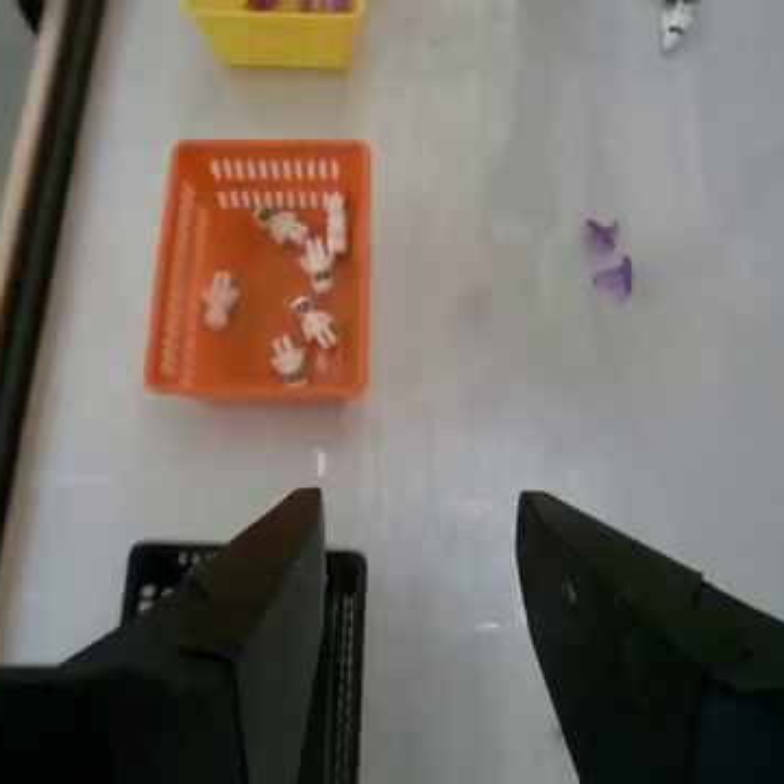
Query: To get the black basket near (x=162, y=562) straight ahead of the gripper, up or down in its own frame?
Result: down
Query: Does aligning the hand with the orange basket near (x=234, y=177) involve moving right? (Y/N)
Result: N
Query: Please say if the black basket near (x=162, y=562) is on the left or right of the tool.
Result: left
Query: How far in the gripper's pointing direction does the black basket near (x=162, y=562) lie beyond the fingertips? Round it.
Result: 0.19 metres
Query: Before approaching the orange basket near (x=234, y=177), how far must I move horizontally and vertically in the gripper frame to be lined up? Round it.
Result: left 0.09 metres, then up 0.04 metres
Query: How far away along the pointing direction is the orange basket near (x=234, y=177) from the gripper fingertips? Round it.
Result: 0.34 metres
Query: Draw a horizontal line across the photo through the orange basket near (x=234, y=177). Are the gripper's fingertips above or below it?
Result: below
